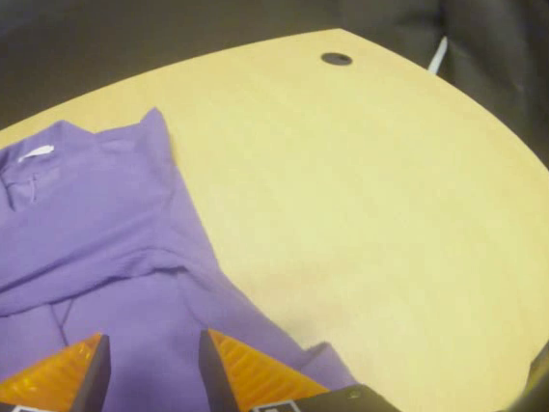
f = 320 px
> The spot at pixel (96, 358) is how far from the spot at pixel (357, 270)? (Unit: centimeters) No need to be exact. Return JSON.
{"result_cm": 20}
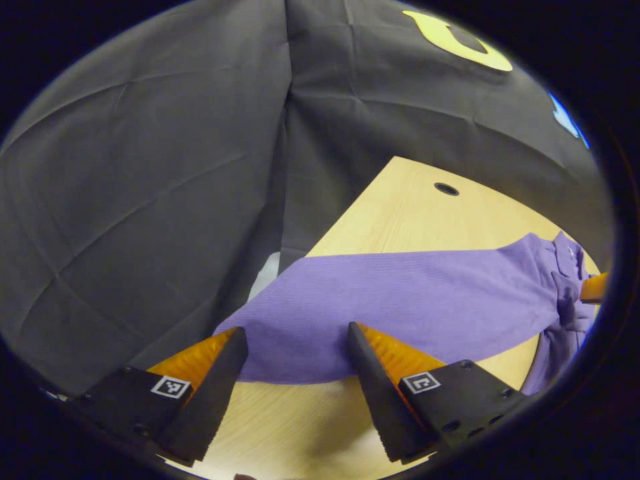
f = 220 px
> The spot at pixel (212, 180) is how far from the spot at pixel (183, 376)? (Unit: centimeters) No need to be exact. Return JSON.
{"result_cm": 60}
